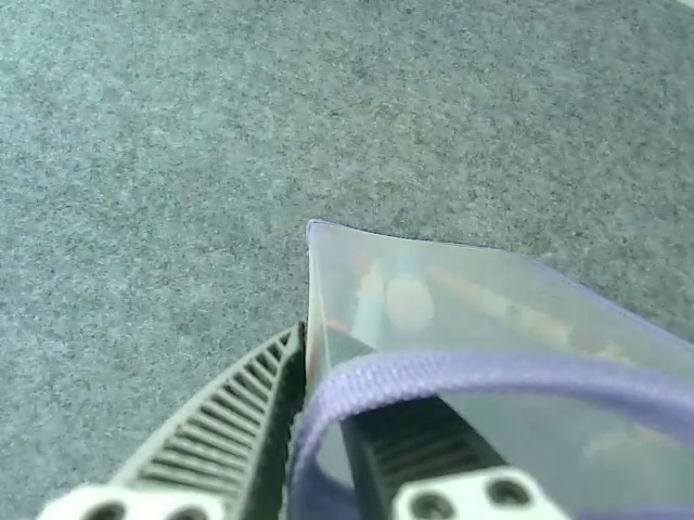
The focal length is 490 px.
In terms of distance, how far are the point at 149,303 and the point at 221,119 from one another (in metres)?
0.122

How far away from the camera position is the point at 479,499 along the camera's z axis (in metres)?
0.073

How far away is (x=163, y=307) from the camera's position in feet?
0.895

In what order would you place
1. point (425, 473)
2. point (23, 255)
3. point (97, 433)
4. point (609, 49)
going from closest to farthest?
point (425, 473) → point (97, 433) → point (23, 255) → point (609, 49)

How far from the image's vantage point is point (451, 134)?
1.043 feet

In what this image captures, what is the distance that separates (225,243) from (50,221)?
0.099m

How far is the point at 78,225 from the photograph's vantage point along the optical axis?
28.1 cm

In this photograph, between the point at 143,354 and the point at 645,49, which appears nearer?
the point at 143,354

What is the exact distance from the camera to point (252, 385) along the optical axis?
0.357 feet

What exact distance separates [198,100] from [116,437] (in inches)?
7.95

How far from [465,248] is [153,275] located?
18.1 centimetres

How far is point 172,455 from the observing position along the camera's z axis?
8.6cm

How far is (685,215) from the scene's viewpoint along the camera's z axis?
1.034ft

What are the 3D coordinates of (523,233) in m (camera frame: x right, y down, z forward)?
(0.110, -0.016, 0.303)

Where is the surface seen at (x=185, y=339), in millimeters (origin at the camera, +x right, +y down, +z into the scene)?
(-87, 44, 269)

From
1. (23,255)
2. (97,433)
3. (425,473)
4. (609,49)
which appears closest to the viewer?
(425,473)

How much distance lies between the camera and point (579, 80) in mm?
339

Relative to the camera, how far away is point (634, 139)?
1.079 ft

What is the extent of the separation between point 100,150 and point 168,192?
0.162ft

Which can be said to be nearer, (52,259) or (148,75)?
(52,259)

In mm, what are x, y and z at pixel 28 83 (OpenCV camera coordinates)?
(-195, -109, 302)

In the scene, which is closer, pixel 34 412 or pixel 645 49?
pixel 34 412

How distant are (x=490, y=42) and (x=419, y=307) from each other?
0.203m
